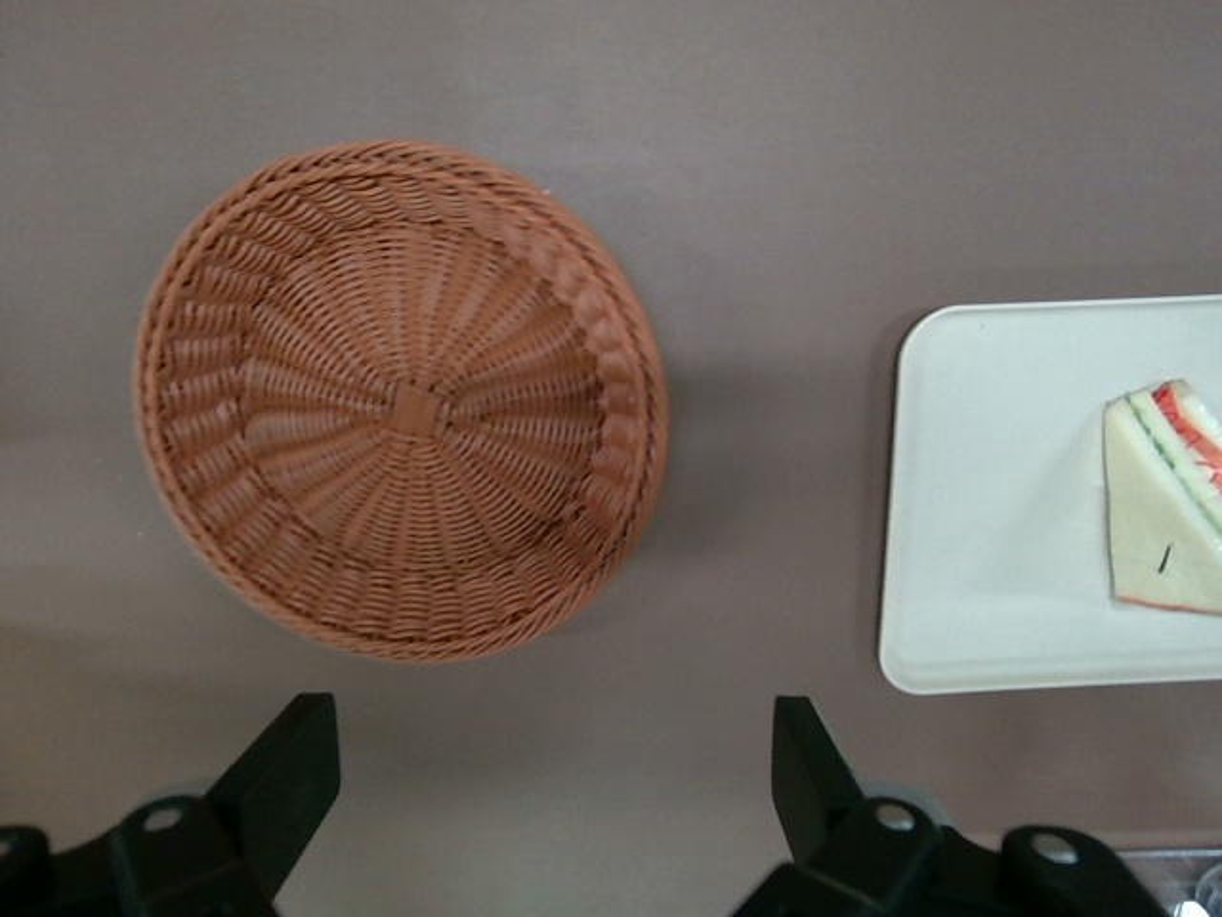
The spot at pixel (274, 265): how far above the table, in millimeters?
20
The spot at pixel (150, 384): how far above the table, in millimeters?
56
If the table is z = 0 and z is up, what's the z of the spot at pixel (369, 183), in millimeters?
47
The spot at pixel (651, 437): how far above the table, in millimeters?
60
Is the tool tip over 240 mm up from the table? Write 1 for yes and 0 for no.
1
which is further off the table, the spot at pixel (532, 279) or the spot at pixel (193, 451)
spot at pixel (193, 451)
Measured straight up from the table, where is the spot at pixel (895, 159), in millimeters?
0
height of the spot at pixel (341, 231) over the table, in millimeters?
16
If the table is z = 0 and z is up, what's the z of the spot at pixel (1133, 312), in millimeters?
0
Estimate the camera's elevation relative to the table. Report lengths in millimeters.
454
